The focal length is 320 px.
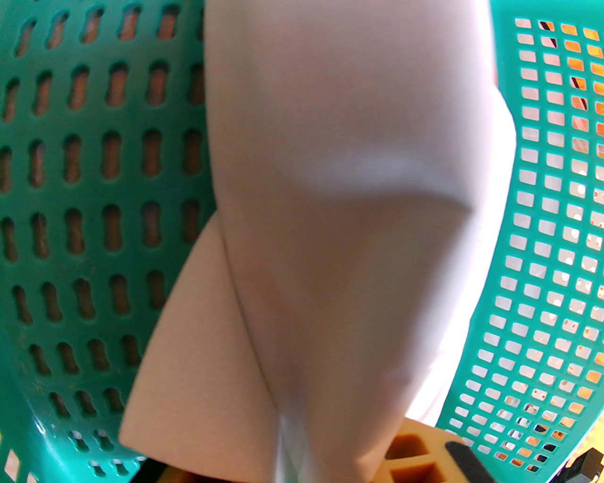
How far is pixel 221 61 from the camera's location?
5.3cm

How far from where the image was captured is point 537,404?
0.386ft

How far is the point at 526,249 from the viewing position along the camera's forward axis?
12.1 centimetres

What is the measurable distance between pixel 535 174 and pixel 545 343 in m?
0.08

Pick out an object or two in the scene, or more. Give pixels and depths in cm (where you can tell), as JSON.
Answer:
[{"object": "teal basket", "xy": [95, 188], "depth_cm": 5.4}, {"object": "paper napkin", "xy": [349, 141]}]

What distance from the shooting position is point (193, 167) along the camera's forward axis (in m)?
0.07

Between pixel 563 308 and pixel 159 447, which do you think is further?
pixel 563 308

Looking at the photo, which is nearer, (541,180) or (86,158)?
(86,158)

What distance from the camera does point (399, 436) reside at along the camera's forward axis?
6.7 cm

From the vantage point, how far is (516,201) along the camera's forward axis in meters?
0.12

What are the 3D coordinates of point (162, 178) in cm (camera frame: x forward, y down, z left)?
(6.1, -1.5, 3.0)

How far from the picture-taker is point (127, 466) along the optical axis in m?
0.07

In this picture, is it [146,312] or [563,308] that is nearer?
[146,312]

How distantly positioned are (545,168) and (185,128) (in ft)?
0.47

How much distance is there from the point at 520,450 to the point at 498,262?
12.1 cm

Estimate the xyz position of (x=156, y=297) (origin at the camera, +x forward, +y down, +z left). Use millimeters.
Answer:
(68, 11, 34)

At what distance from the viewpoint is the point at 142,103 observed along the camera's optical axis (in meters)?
0.05

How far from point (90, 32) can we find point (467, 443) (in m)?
0.25
